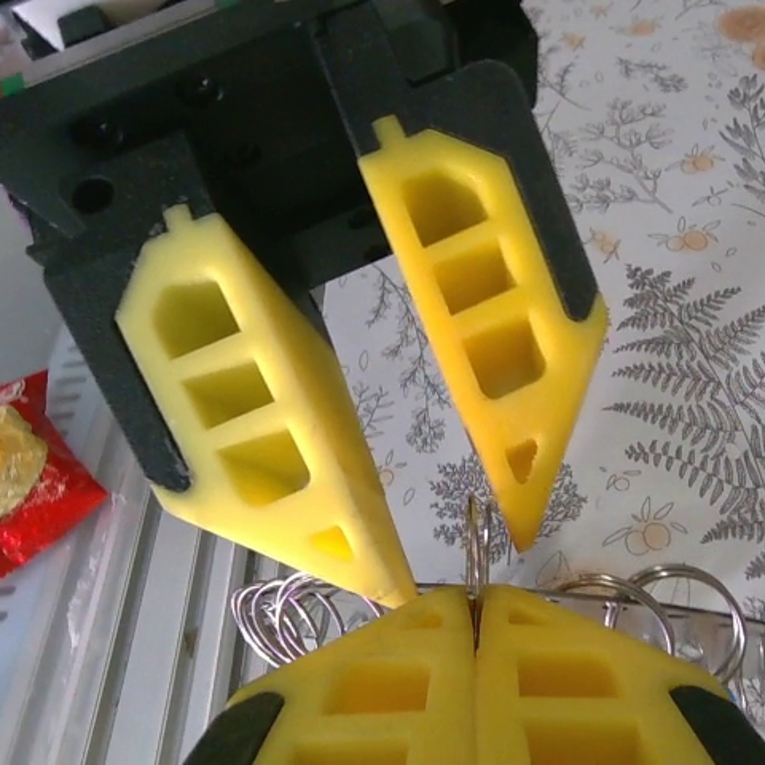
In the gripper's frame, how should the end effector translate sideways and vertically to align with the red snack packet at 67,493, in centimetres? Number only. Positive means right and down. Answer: (-17.6, 8.8)
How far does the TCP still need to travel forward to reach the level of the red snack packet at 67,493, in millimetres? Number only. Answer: 157
